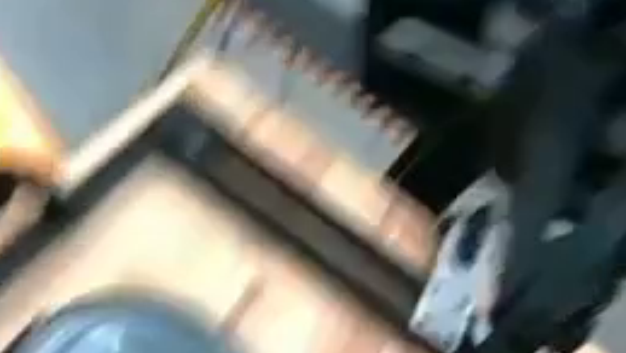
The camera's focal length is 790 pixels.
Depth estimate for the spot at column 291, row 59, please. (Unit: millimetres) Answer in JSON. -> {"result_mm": 2541}
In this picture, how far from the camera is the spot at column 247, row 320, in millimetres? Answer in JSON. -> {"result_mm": 642}
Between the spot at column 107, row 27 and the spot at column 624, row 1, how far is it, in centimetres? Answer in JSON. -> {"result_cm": 214.0}
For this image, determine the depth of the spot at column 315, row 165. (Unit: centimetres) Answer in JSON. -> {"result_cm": 82.0}
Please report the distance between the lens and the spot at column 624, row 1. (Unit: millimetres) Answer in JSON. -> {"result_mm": 230}
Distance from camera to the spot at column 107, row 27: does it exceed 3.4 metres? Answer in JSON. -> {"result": false}
